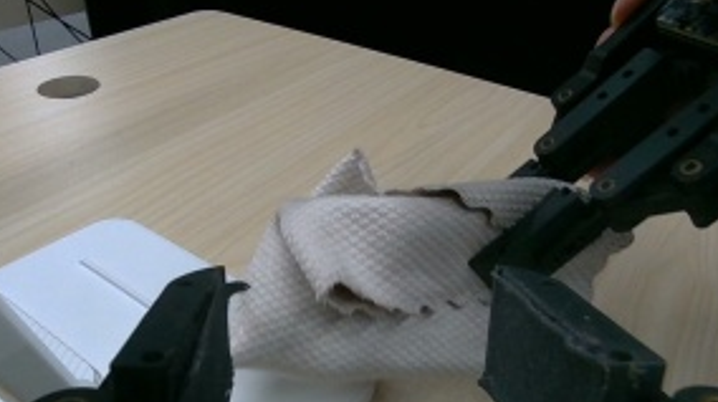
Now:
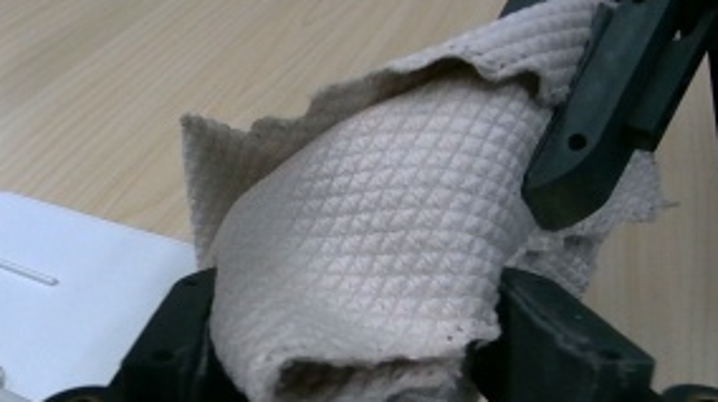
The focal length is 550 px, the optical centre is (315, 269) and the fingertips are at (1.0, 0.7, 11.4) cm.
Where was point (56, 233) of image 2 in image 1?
[169, 267]
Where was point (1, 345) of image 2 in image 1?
[103, 355]
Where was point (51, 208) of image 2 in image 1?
[167, 243]
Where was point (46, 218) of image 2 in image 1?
[162, 252]
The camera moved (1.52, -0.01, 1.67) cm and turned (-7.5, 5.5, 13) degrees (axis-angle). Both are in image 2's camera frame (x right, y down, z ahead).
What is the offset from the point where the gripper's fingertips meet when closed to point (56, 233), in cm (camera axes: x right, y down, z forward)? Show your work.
Match in image 1: (169, 267)
Lens distortion: small
With the camera's turn undone = (169, 267) rotated by (7.5, -5.5, -13) degrees = (105, 234)
Shift in x = 105 - 56 = 49 px
Pixels from centre = 105 - 315 = -210 px
Depth = (focal length · move right - pixels from centre · move ahead) / shift = (550 · 1.52 - (-210) · 1.67) / 49 = (836 - (-350.7)) / 49 = 1186.7 / 49 = 24.2 cm
Right of the camera = (x - centre x) · depth / focal length = (56 - 315) · 24.2 / 550 = -11.4 cm
Down from the camera = (y - centre y) · depth / focal length = (233 - 269) · 24.2 / 550 = -1.6 cm
From the fingertips = (right, down, depth) - fingertips = (-11.4, -1.6, 24.2) - (1.0, 0.7, 11.4) = (-12.4, -2.3, 12.8) cm
Is that point where the fingertips would close? no
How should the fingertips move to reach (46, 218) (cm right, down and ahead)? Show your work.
Match in image 1: (162, 252)
Lens distortion: small
With the camera's turn undone = (162, 252) rotated by (7.5, -5.5, -13) degrees = (94, 221)
Shift in x = 94 - 46 = 48 px
Pixels from centre = 94 - 315 = -221 px
Depth = (focal length · move right - pixels from centre · move ahead) / shift = (550 · 1.52 - (-221) · 1.67) / 48 = (836 - (-369.07)) / 48 = 1205.07 / 48 = 25.1 cm
Right of the camera = (x - centre x) · depth / focal length = (46 - 315) · 25.1 / 550 = -12.3 cm
Down from the camera = (y - centre y) · depth / focal length = (218 - 269) · 25.1 / 550 = -2.3 cm
From the fingertips = (right, down, depth) - fingertips = (-12.3, -2.3, 25.1) - (1.0, 0.7, 11.4) = (-13.3, -3.0, 13.7) cm
Is that point where the fingertips would close? no
